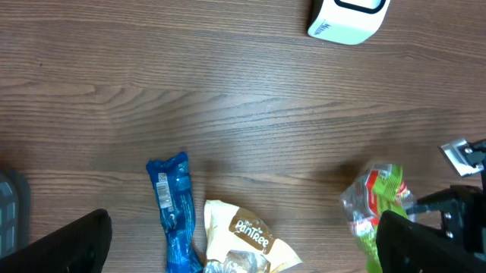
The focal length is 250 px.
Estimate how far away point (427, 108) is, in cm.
41.7
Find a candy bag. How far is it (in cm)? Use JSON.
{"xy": [245, 250], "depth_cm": 34.6}
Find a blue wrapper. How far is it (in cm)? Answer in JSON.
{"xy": [168, 171], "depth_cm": 34.7}
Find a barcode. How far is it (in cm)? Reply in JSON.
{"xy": [162, 185], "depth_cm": 34.2}
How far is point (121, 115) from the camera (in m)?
0.356
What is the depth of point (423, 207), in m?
0.291
